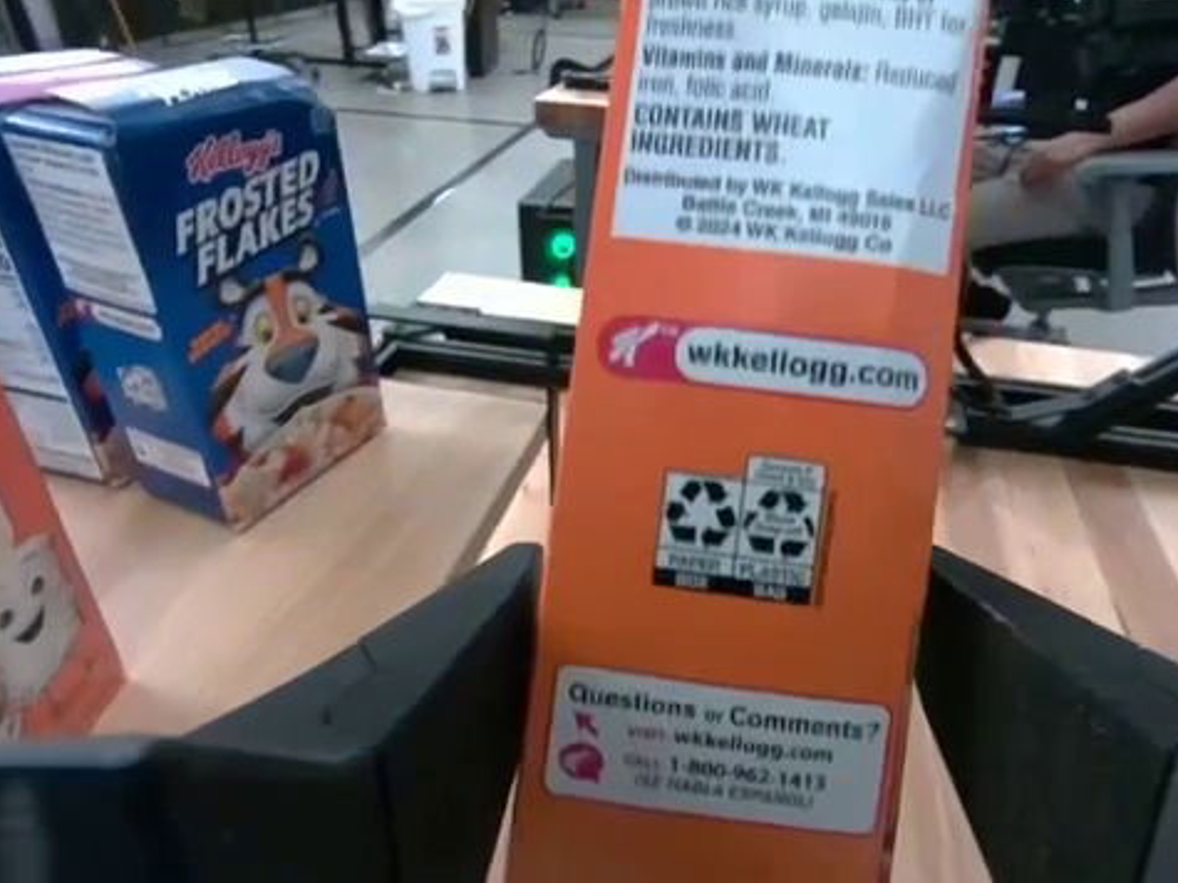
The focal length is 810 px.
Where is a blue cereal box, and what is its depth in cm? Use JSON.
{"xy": [177, 162], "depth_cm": 20.2}
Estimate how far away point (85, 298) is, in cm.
22.0
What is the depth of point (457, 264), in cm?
307.2
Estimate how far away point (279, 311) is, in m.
0.243
